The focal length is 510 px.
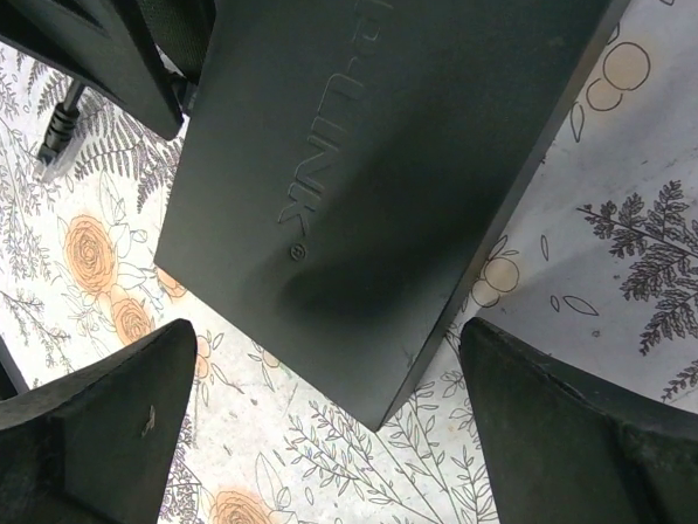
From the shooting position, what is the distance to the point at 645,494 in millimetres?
64

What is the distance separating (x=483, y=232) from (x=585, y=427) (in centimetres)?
5.2

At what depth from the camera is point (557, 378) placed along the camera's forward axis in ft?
0.31

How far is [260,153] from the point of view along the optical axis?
0.15 meters

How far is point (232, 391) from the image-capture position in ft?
0.68

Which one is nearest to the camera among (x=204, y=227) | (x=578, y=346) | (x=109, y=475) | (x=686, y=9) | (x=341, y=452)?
(x=109, y=475)

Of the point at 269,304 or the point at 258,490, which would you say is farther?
the point at 258,490

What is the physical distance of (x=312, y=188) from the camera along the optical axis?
5.51 inches

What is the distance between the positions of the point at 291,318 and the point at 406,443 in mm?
61

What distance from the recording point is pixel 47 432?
7.1 cm

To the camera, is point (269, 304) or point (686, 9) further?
point (269, 304)

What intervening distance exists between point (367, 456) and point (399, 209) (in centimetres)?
9.8

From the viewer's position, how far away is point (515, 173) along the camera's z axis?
0.11 meters

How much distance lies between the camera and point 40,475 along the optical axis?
0.225 ft

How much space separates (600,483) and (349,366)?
8.0cm

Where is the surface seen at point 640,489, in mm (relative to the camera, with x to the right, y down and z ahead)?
(37, 29, 65)

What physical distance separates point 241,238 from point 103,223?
11.0cm

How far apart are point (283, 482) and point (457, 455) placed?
0.258ft

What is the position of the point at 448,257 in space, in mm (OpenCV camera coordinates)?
(24, -1, 125)

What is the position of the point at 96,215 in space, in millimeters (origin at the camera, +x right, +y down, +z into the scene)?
(-119, -22, 232)

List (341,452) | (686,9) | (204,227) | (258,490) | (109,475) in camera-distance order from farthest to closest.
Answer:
(258,490)
(341,452)
(204,227)
(686,9)
(109,475)

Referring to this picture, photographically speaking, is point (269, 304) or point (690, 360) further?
point (269, 304)

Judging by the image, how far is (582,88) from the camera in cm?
12.8
